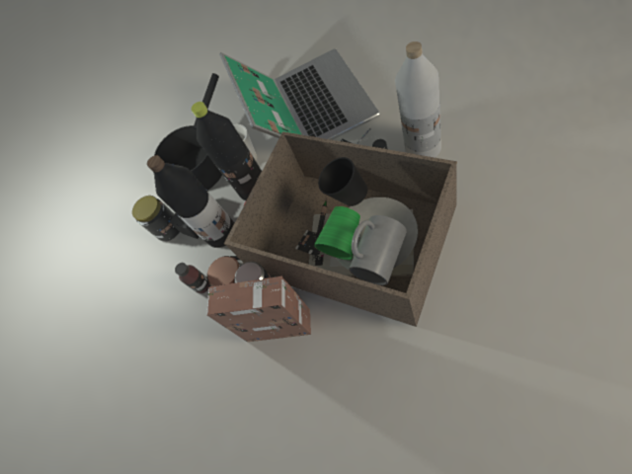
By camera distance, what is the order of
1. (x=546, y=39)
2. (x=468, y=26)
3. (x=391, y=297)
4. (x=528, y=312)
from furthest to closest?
(x=468, y=26) → (x=546, y=39) → (x=528, y=312) → (x=391, y=297)

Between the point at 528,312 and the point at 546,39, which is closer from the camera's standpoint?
the point at 528,312

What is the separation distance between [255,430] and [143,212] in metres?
0.578

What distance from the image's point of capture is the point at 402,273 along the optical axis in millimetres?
989

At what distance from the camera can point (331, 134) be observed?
1221 mm

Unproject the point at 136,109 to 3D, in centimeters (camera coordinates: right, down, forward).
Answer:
(-59.2, -42.2, 150.6)

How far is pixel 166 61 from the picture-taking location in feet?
5.193

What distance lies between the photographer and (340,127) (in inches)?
48.18

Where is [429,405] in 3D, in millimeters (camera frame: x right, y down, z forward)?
(215, 320, 867)

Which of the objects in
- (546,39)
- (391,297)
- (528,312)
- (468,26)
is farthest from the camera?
(468,26)

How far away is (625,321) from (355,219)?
53.3 cm

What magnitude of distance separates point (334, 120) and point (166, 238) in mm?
547

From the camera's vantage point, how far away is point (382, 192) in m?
1.105

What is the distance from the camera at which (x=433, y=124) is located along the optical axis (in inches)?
39.88

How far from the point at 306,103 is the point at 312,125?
0.091 m

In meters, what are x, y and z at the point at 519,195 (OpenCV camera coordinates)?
(0.453, -0.093, 1.014)

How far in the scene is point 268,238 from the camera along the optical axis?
1.098 metres

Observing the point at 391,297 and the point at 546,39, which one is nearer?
the point at 391,297

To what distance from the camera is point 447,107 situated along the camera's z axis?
1.177 metres

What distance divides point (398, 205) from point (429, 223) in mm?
123

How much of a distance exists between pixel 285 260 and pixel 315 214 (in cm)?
24.8

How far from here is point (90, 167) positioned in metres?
1.434
